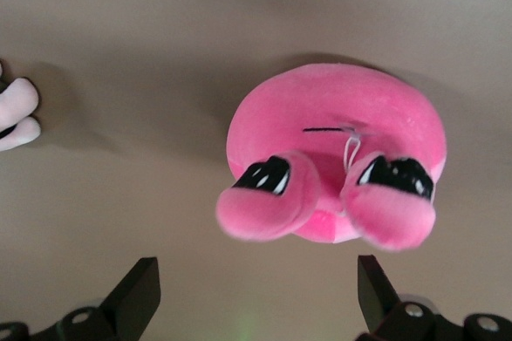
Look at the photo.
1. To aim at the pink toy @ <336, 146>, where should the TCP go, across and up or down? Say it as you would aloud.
right: five centimetres / up: five centimetres
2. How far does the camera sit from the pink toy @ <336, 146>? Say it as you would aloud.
twenty-two centimetres
